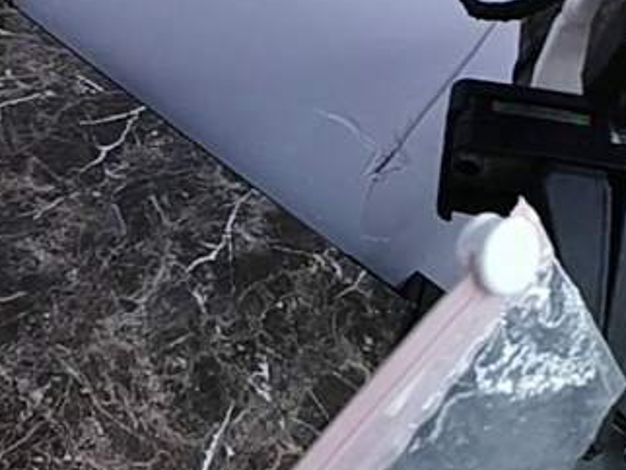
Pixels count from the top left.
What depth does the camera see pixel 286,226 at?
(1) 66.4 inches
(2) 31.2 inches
2
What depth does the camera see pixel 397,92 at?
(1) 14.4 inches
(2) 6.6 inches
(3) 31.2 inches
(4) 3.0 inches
3
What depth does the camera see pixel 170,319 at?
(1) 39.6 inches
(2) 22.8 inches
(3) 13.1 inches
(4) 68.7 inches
2
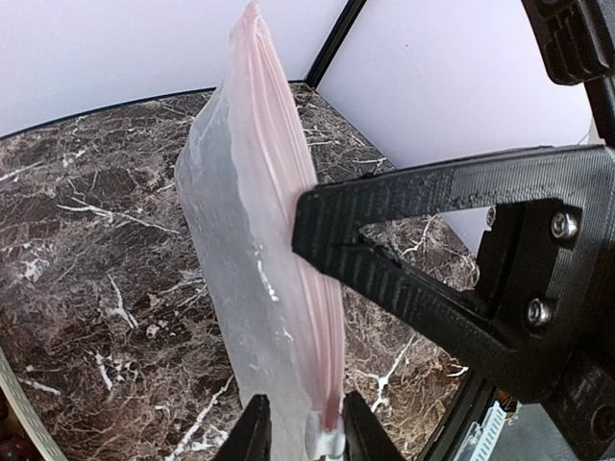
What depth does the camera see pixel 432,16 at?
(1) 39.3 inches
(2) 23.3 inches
2
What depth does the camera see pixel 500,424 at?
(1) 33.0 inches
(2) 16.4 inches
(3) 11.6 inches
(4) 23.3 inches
2
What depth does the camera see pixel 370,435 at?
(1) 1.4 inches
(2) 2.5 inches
2
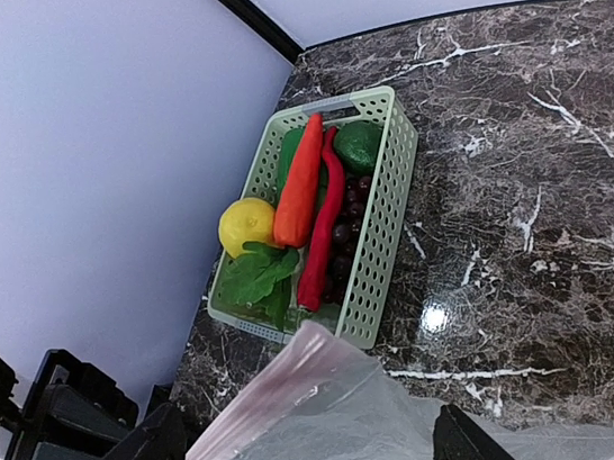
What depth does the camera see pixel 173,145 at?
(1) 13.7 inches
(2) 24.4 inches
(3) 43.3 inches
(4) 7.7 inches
2
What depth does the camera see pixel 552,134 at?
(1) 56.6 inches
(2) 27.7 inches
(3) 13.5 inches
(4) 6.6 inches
3
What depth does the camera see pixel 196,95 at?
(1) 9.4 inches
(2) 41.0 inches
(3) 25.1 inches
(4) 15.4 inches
3
